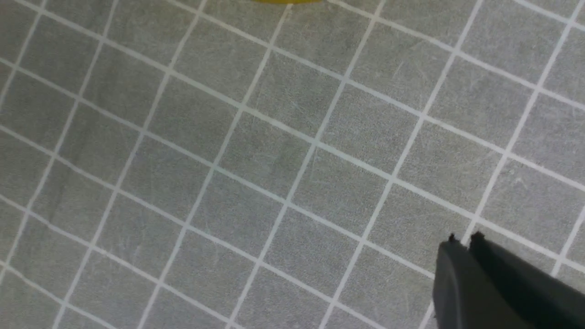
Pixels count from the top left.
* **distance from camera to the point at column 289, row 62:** 247 millimeters.
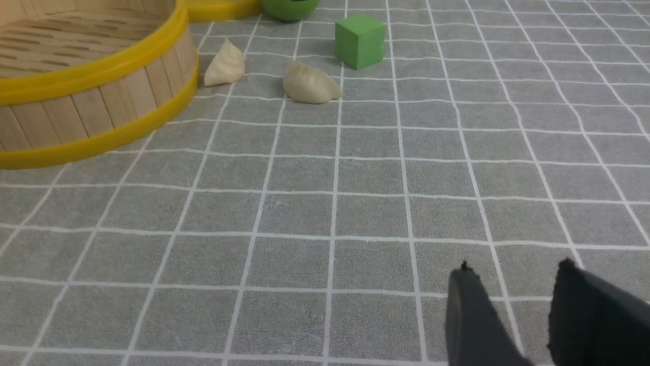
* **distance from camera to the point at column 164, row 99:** 367 millimeters.
